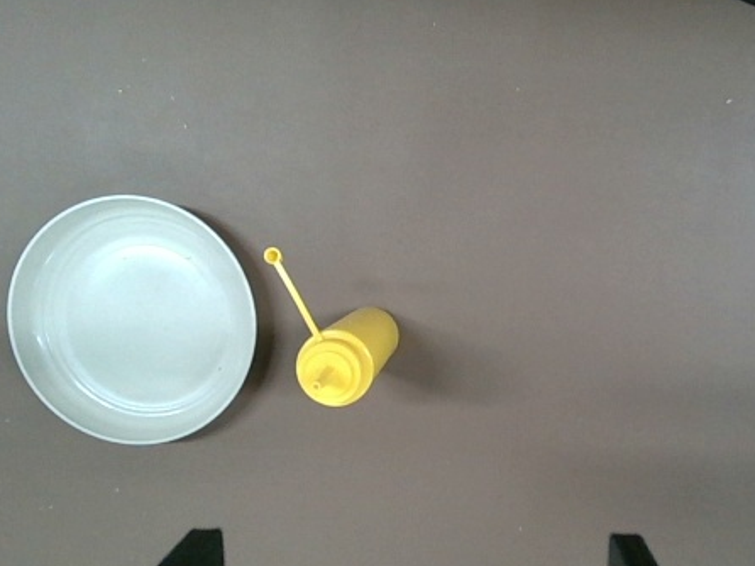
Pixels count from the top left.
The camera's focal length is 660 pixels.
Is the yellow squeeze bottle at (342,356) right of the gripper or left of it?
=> Left.
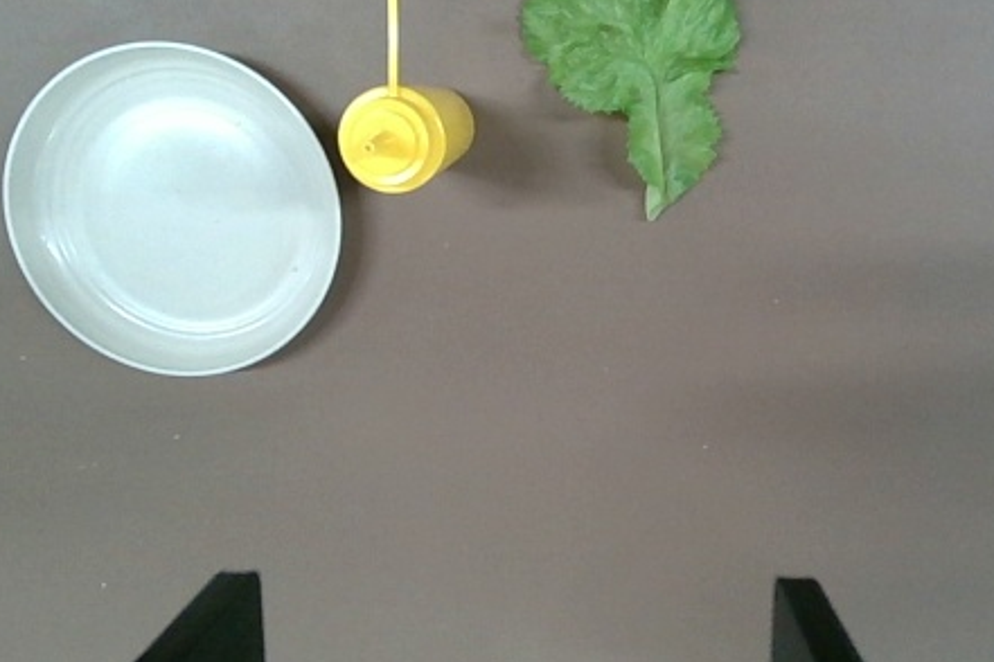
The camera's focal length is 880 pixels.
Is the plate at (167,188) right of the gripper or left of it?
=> Left.
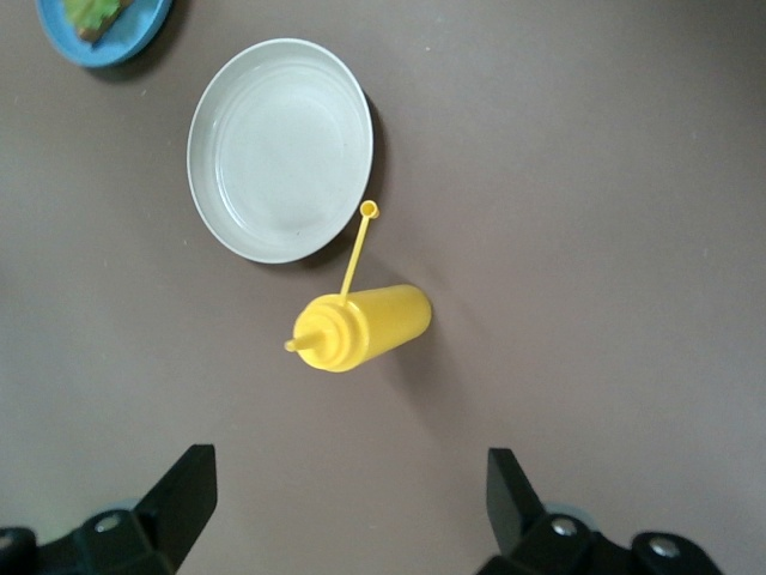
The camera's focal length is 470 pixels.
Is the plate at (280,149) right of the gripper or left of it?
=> Left.
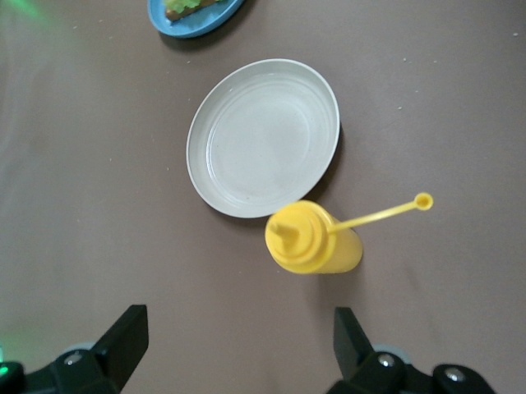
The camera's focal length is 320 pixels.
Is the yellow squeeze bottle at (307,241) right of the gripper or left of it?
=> Right.
